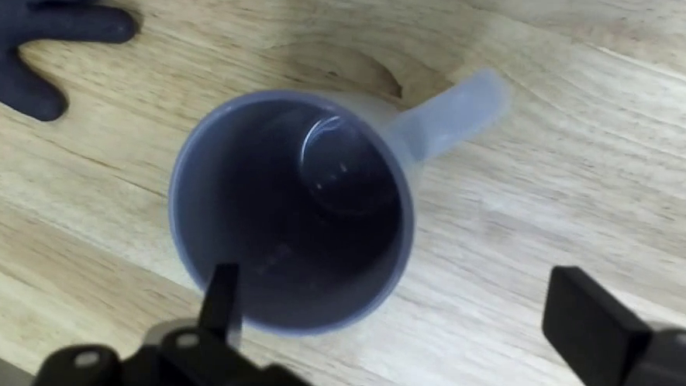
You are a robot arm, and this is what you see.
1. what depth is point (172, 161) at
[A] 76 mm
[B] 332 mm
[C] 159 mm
B
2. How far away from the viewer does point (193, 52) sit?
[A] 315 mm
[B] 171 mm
A
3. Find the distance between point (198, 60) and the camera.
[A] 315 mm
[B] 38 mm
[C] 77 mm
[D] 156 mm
A
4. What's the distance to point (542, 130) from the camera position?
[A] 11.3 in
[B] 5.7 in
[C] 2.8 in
A
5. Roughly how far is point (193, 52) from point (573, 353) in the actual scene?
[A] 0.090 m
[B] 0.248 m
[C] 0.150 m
B
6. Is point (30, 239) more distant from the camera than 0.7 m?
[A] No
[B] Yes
A
